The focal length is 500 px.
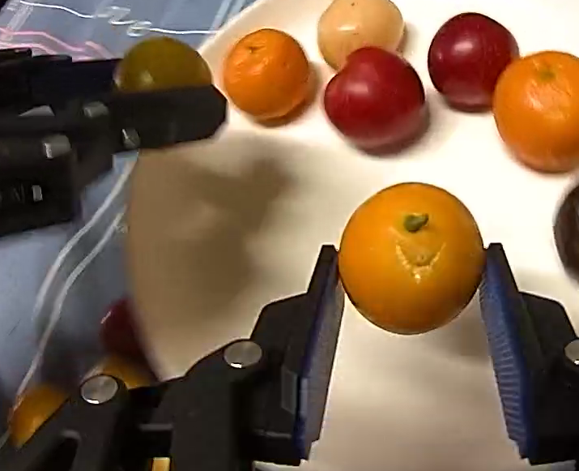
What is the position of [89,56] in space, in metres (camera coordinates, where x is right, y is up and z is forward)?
(-0.158, 0.124, 0.340)

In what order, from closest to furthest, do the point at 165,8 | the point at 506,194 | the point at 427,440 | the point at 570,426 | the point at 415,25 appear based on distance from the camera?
the point at 570,426, the point at 427,440, the point at 506,194, the point at 415,25, the point at 165,8

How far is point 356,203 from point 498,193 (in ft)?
0.19

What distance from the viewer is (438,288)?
98mm

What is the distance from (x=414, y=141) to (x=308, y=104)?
6.0 centimetres

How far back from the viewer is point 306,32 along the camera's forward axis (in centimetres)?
25.2

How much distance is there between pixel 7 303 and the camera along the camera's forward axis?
10.80 inches

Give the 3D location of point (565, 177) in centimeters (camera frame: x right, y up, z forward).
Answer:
(10.8, 2.0, 17.3)

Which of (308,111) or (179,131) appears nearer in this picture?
(179,131)

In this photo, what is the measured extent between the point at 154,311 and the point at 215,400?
0.409ft

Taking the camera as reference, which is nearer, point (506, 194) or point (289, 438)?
point (289, 438)

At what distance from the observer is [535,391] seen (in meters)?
0.07

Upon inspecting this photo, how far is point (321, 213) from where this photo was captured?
0.21 m

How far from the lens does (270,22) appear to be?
0.25m

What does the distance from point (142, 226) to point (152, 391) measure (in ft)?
0.45

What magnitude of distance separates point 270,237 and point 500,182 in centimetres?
10.0

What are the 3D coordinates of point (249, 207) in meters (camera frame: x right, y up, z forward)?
(-0.018, 0.012, 0.229)

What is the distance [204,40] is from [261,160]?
4.86 inches

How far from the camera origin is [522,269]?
0.553 feet

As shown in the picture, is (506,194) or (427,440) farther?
(506,194)

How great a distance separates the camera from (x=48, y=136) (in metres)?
0.10

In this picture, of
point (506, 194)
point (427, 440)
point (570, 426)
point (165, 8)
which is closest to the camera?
point (570, 426)

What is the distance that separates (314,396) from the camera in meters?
0.09
